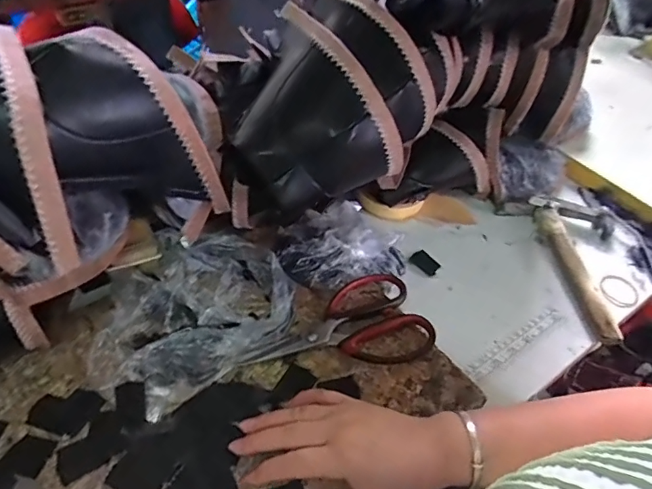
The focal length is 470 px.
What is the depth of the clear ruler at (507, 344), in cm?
49.8
